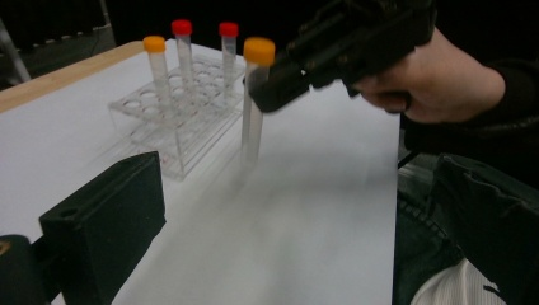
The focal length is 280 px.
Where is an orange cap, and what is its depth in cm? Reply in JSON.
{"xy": [258, 47], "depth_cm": 18.1}
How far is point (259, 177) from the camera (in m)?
0.314
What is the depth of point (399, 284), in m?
0.274
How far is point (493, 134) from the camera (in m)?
0.252
